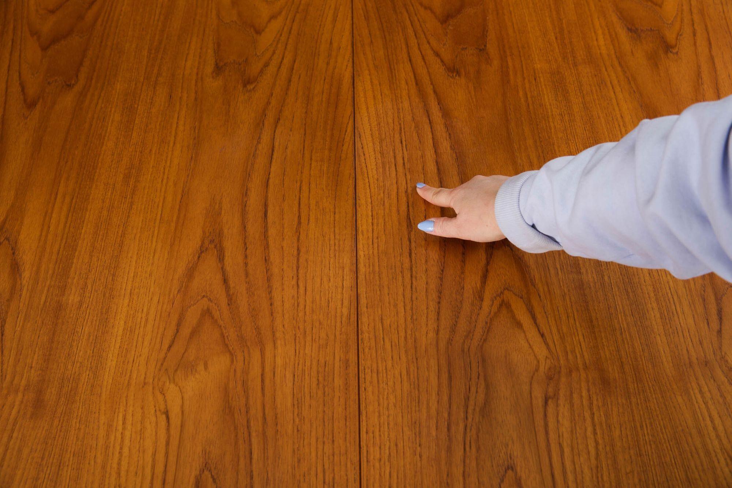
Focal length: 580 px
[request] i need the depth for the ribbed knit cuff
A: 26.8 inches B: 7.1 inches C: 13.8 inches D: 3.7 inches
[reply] A: 26.8 inches
